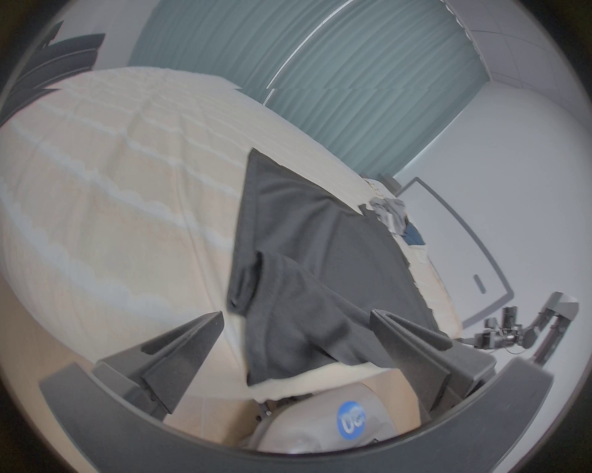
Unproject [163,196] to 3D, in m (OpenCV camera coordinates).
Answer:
(-0.125, -0.038, 0.124)

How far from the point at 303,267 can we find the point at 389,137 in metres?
2.062

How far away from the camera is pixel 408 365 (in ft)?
0.161

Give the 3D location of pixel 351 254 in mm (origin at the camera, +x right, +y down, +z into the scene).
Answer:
(97, 32, 264)

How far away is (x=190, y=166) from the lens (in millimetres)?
168

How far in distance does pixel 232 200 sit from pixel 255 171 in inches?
3.55

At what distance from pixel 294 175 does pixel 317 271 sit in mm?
217

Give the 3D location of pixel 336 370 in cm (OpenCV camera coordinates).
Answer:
(4.0, 13.2, 12.5)

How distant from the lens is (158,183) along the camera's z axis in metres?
0.125

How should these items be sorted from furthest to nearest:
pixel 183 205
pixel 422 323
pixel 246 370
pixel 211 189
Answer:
pixel 422 323 → pixel 211 189 → pixel 183 205 → pixel 246 370

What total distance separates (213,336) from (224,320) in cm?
2.5

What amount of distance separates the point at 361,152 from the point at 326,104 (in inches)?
26.02

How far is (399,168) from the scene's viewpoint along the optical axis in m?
1.766

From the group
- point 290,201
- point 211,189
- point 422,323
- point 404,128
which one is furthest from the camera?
point 404,128

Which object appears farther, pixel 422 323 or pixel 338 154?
pixel 338 154

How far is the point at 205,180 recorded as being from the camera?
0.564 feet

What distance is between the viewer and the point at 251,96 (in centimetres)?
119.5

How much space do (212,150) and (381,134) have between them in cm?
194.7

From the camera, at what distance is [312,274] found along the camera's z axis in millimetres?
177

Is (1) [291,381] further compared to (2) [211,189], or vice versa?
(2) [211,189]

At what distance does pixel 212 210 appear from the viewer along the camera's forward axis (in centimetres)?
15.3

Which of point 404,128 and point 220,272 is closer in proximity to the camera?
point 220,272

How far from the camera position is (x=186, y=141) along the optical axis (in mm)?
189
